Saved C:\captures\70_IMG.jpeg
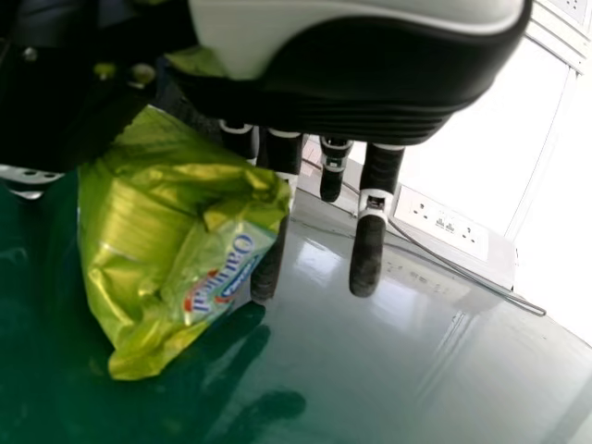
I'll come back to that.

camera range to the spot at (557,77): 0.672 m
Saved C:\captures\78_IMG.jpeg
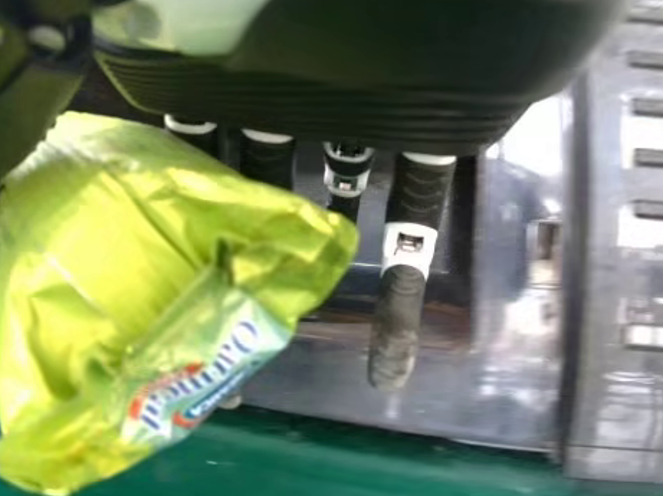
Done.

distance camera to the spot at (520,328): 0.200 m
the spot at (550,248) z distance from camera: 0.197 m
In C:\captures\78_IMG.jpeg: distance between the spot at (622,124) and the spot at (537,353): 0.092 m
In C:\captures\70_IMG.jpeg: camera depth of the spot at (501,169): 0.726 m
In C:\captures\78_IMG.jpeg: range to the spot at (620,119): 0.168 m
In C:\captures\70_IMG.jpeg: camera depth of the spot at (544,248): 0.728 m
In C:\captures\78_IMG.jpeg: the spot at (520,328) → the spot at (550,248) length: 0.034 m
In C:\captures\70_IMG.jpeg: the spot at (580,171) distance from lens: 0.695 m
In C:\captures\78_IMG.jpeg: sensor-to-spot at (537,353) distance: 0.196 m
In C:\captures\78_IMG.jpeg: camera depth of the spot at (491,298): 0.204 m
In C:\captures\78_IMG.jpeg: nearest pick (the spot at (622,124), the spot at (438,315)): The spot at (622,124)
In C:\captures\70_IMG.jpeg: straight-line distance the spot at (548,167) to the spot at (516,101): 0.185 m
